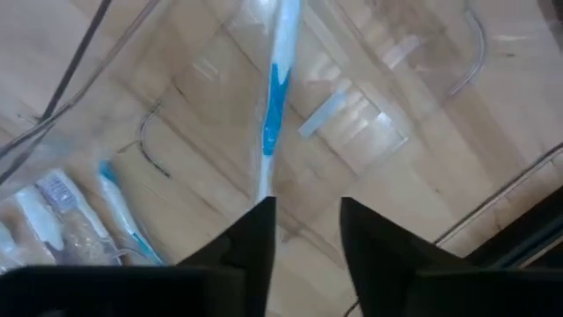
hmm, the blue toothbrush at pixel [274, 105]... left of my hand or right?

left

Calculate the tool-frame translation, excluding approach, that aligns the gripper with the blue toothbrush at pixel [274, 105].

left by 0.015 m, then up by 0.023 m

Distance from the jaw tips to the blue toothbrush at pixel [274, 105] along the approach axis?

0.098 m

